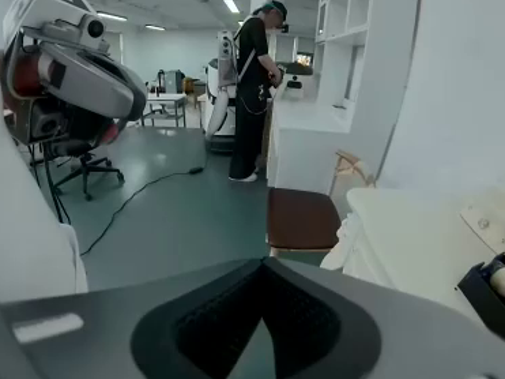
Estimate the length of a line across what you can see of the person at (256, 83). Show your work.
Actual span ≈ 146.1 cm
Endpoints: (250, 180), (262, 5)
Span in pixels = sqrt((262 - 250)^2 + (180 - 5)^2) = 175 px
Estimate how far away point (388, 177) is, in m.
1.03
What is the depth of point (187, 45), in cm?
419.0
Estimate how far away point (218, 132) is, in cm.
225.9
